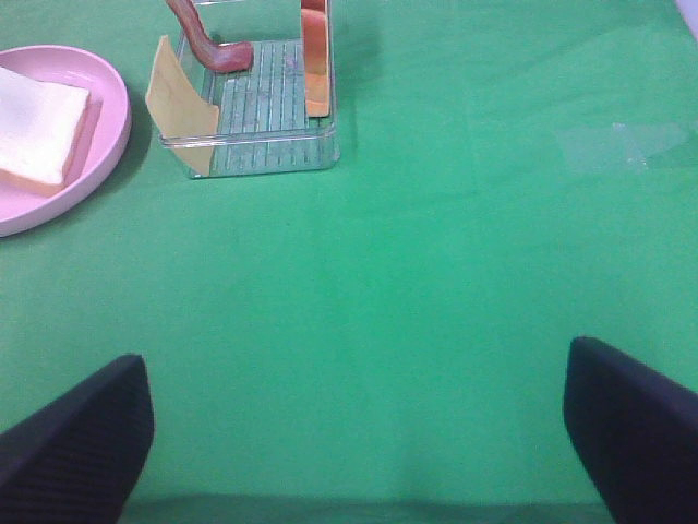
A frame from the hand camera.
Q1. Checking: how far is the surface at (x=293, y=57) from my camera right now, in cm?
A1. I'd say 52.0 centimetres.

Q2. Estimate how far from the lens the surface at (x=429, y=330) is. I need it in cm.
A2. The camera is 35.3 centimetres from the surface at (x=429, y=330).

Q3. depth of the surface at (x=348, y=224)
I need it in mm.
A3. Estimated at 404 millimetres.

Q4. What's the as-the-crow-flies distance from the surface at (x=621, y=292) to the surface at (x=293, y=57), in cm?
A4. Around 34.9 centimetres, point to point.

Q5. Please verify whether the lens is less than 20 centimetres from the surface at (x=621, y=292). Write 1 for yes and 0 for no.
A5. 0

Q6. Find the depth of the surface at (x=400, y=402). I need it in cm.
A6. 32.8 centimetres, roughly.

